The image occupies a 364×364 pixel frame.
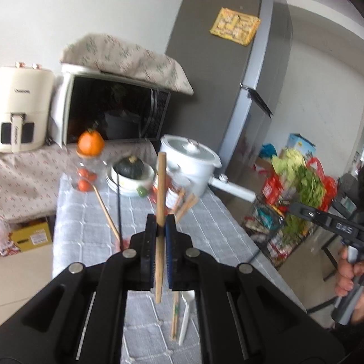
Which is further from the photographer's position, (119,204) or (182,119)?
(182,119)

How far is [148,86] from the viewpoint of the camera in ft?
1.96

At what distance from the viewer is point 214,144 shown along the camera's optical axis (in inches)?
32.65

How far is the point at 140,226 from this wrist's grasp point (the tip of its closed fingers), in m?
0.36

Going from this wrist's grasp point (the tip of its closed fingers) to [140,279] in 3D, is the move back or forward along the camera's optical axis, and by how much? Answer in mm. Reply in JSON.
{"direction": "back", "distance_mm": 64}

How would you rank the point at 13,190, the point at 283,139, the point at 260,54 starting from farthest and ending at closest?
the point at 283,139
the point at 260,54
the point at 13,190

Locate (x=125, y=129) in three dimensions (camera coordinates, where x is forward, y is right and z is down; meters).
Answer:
(0.643, -0.223, -0.212)

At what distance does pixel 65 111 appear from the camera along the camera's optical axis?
0.41 m

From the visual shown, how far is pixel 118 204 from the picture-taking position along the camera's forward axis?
496mm

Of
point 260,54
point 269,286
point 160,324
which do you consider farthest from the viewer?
point 260,54

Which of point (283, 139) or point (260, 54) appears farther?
point (283, 139)

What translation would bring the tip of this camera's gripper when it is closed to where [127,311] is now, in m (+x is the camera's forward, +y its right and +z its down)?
(0.121, -0.077, 0.222)

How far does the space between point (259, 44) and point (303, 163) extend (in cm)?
56.6

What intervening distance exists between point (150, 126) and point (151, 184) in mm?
303

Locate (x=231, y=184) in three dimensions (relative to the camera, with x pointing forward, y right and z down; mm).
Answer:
(670, 197, 8)

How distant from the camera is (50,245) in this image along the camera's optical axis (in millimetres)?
546

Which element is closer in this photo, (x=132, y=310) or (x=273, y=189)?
(x=132, y=310)

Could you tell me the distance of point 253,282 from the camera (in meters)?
0.06

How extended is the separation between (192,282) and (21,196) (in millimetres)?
671

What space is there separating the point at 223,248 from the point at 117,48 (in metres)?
0.72

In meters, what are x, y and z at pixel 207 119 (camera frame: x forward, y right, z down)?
(0.820, 0.133, -0.311)

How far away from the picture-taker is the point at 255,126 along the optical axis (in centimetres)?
93.6

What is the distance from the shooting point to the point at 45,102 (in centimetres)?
39.1

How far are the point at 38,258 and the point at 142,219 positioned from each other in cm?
50.0

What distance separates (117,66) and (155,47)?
0.57 metres

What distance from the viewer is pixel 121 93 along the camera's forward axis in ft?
1.73

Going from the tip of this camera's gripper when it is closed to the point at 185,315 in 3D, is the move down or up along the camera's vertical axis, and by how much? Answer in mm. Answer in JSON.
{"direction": "down", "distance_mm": 247}
